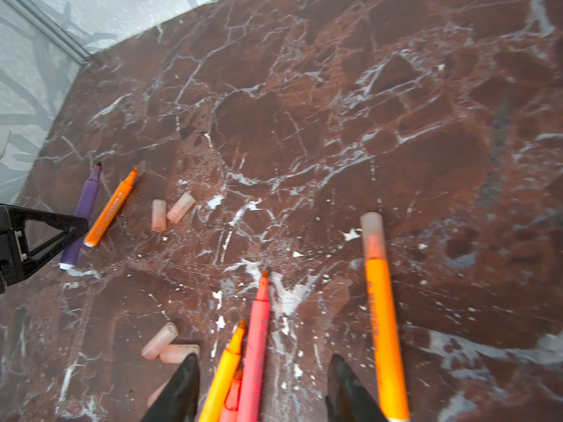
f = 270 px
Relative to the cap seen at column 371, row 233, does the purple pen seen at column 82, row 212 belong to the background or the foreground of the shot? the background
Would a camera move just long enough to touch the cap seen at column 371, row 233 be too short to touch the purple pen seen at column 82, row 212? yes
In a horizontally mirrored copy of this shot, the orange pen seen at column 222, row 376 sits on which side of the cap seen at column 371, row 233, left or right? right
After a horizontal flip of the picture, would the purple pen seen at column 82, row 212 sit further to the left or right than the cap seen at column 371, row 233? right
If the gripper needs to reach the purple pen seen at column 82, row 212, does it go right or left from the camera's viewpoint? left
